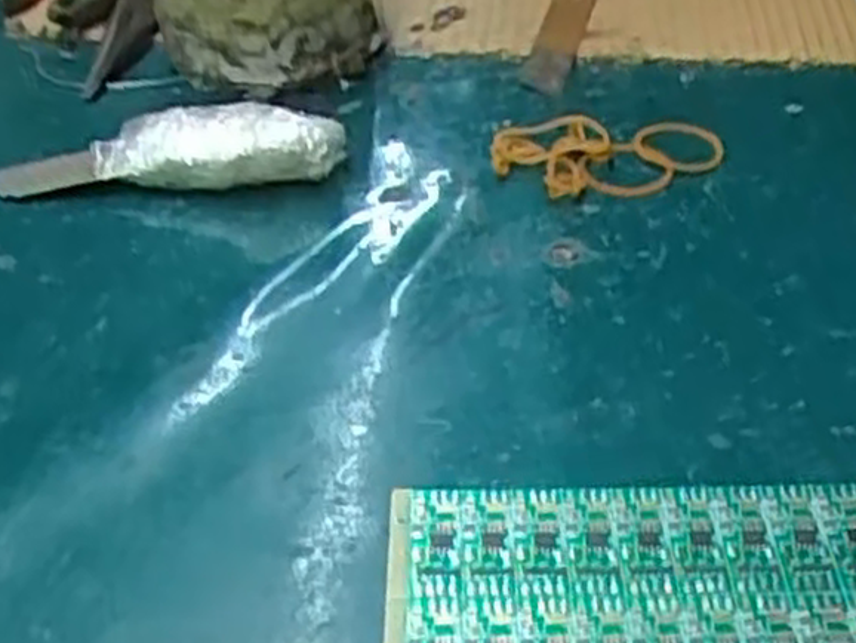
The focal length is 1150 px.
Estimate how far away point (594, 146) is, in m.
0.384
